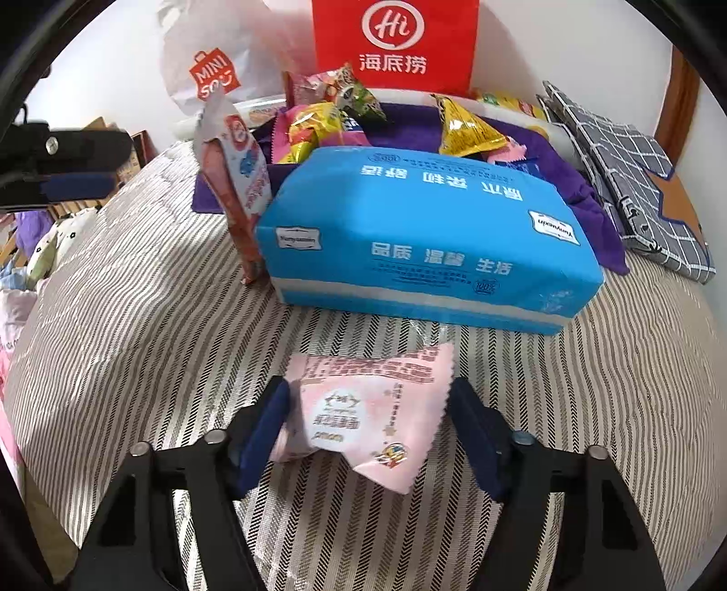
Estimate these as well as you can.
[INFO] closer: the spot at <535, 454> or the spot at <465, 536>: the spot at <535, 454>
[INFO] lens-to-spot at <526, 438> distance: 6.8 cm
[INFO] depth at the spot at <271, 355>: 13.2 cm
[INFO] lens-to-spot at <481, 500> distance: 9.2 cm
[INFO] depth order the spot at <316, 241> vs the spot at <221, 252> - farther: the spot at <221, 252>
